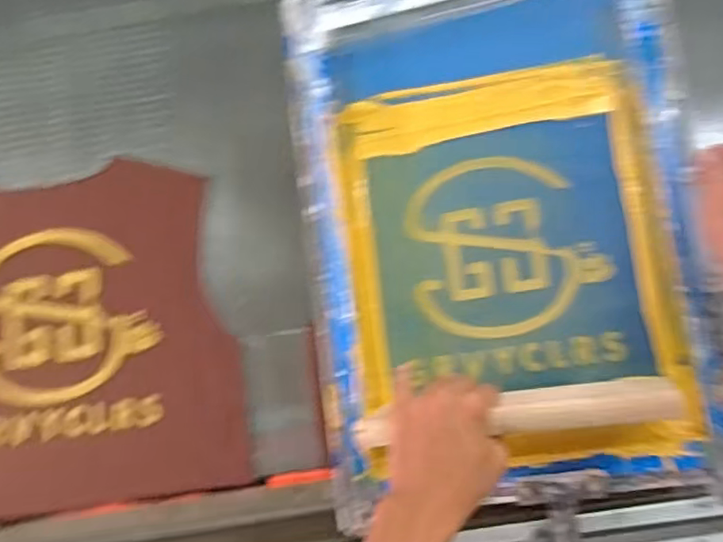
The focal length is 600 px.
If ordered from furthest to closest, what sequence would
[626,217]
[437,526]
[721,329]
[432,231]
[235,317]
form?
1. [235,317]
2. [432,231]
3. [626,217]
4. [721,329]
5. [437,526]

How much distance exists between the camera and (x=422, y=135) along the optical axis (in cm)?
61.9

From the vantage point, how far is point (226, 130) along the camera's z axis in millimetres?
694

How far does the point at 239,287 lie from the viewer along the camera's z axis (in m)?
0.679

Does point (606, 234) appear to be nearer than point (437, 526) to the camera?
No

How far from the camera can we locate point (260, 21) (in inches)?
26.84

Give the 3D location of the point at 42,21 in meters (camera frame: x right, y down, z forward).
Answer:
(-0.341, -0.277, 0.717)

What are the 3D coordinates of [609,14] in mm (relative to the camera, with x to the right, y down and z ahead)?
(244, -254, 540)

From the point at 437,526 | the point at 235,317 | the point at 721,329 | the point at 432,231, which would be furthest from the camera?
the point at 235,317

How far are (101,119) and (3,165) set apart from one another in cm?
11.9

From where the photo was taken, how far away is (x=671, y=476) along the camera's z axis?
495 mm

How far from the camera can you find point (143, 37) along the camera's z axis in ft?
2.350

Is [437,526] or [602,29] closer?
[437,526]

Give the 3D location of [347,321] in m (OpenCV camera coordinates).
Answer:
(-0.009, 0.050, 0.619)

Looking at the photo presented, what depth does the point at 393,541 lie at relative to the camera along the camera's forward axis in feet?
1.373

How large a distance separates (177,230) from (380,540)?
0.418 m

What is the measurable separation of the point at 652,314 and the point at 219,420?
454 mm

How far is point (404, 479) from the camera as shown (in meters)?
0.441

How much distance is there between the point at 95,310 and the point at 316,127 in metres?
0.311

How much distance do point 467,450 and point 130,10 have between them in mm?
609

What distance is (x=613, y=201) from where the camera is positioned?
540 mm

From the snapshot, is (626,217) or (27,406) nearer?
(626,217)

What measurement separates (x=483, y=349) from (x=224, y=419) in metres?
0.282
